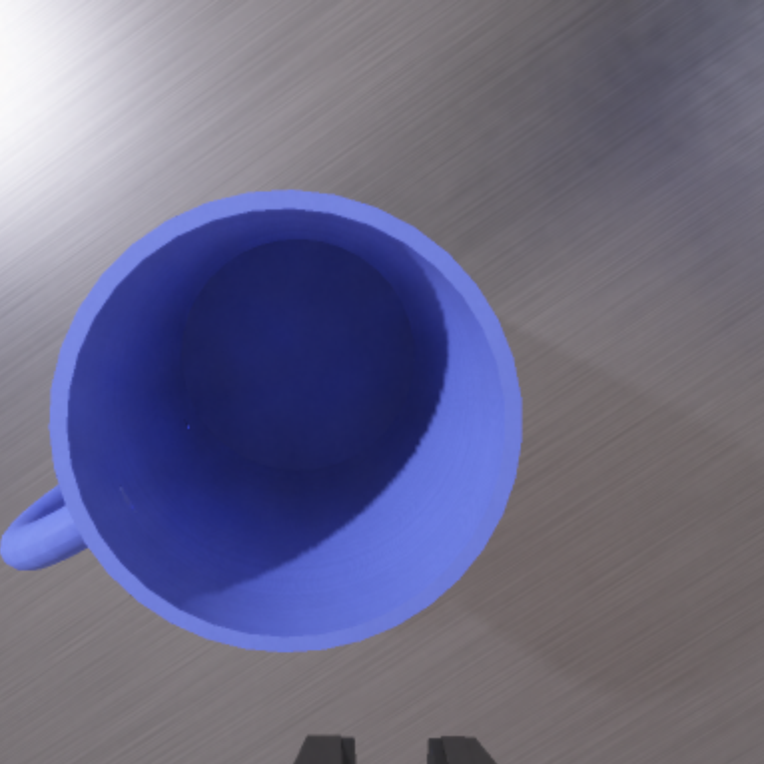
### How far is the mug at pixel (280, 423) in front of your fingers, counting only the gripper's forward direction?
14.7 cm.

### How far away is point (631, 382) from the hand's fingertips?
18.2 cm.

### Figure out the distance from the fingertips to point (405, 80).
19.5 cm.

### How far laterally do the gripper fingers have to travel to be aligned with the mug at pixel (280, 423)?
Left by 2.3 cm.

